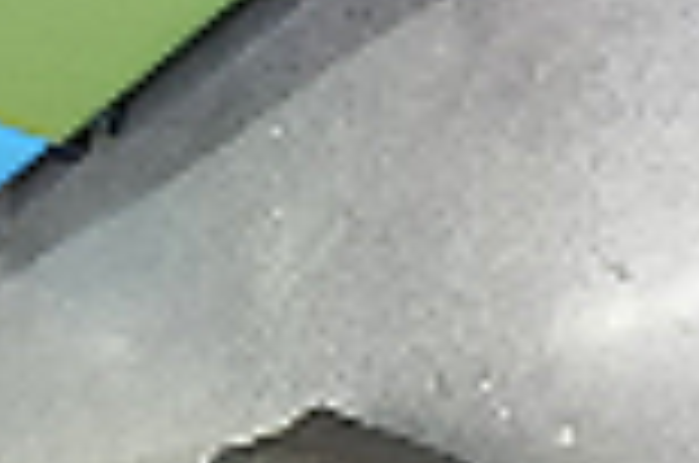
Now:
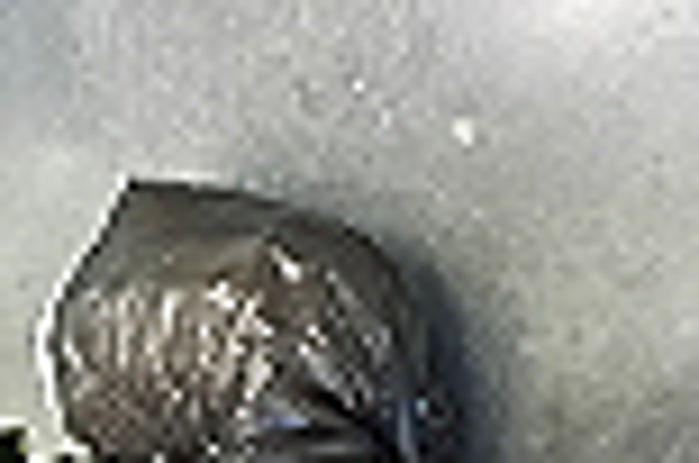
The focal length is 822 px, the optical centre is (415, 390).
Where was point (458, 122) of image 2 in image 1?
[562, 429]
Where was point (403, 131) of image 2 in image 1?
[516, 426]
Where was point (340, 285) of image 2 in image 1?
out of view
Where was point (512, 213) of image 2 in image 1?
out of view
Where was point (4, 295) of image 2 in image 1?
out of view
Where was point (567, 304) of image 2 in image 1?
out of view
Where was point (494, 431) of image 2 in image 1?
out of view
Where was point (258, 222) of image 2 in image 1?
out of view
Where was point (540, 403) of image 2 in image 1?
out of view
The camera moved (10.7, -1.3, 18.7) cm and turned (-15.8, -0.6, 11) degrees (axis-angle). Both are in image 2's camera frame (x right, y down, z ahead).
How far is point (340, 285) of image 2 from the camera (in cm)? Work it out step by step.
Match in image 1: out of view, so can't triangulate
Depth ≈ 51.9 cm
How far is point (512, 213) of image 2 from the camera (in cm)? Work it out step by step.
Match in image 1: out of view, so can't triangulate
Depth ≈ 58.4 cm
